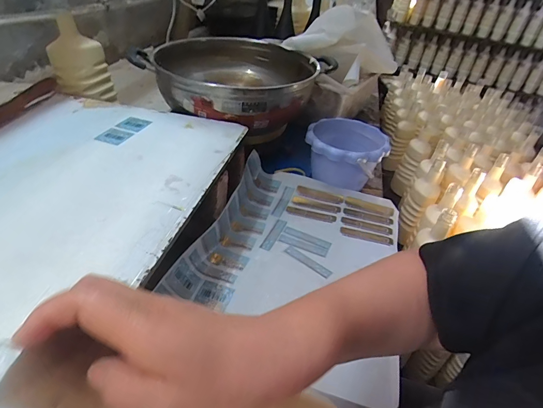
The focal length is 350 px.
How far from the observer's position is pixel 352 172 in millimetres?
654

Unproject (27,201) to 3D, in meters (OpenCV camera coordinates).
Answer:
(-0.302, -0.004, 0.434)

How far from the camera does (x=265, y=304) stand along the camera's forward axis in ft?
1.593

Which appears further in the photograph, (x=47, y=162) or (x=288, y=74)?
(x=288, y=74)

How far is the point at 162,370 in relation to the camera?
17.9 cm

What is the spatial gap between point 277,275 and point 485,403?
31.5 cm

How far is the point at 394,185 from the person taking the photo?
1.226 meters

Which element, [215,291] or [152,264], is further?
[215,291]

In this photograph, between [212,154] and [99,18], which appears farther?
[99,18]

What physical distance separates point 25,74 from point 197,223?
71.3cm

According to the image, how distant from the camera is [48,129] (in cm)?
55.6

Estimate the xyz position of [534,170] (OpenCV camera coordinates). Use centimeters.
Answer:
(67.9, -8.6, 90.5)

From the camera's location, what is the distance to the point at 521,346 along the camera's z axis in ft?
0.804

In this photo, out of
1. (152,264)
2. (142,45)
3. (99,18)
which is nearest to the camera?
(152,264)

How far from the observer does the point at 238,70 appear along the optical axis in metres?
0.787

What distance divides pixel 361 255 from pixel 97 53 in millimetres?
621

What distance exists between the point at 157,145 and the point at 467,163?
85.2 cm

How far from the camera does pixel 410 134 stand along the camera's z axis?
4.132 feet

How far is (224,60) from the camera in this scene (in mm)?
887

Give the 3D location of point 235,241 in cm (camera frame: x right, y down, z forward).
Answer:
(-6.0, 6.1, 57.5)

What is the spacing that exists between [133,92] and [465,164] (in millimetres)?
1000

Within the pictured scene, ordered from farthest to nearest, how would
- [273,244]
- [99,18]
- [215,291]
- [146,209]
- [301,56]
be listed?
1. [99,18]
2. [301,56]
3. [273,244]
4. [215,291]
5. [146,209]

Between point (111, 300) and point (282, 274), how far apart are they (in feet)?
1.188
